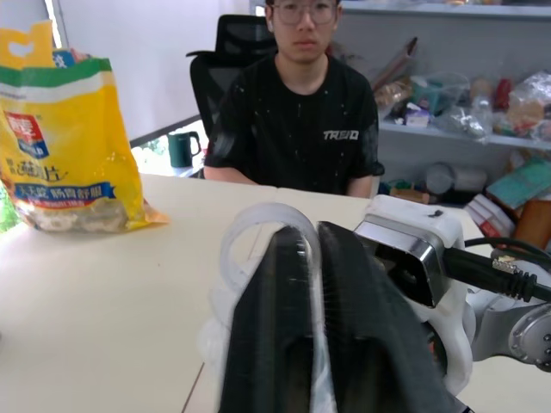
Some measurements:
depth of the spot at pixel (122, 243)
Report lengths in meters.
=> Approximately 0.490 m
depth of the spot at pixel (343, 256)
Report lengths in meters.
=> Approximately 0.077 m
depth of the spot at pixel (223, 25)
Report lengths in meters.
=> Approximately 1.081 m
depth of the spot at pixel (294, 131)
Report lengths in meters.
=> Approximately 0.880 m
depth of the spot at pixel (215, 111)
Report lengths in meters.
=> Approximately 1.142 m
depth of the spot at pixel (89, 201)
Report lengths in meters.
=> Approximately 0.459 m
